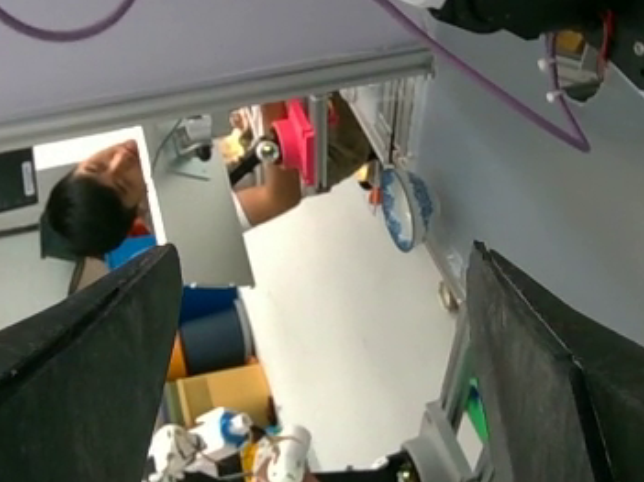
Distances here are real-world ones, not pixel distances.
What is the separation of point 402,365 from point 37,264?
1.868 m

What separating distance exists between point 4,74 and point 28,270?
278.5 cm

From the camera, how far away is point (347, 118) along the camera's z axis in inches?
61.58

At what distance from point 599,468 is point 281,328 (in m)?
2.520

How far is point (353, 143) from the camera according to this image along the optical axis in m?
1.668

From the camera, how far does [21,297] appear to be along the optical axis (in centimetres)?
328.3

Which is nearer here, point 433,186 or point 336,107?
point 433,186

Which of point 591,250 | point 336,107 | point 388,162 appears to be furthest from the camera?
point 336,107

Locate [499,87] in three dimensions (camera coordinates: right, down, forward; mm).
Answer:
(188, -163, 744)

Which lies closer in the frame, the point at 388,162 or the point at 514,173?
the point at 514,173

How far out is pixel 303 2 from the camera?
83.1cm

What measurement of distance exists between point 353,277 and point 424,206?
5.577 feet

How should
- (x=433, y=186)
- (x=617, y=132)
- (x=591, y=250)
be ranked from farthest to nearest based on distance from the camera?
1. (x=433, y=186)
2. (x=591, y=250)
3. (x=617, y=132)

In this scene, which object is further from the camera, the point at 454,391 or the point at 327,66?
the point at 454,391

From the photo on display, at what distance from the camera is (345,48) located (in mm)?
899

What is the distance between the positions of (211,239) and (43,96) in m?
0.355

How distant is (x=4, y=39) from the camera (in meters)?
0.752

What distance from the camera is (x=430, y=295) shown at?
8.489 ft

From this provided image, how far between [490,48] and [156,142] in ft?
1.732

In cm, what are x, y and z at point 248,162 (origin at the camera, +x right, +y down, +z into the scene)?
(-17.0, -18.6, 167.6)

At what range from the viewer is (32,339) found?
95 millimetres

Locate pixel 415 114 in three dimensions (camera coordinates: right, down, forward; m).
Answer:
(0.132, -0.179, 1.004)

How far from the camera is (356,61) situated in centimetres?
90.2
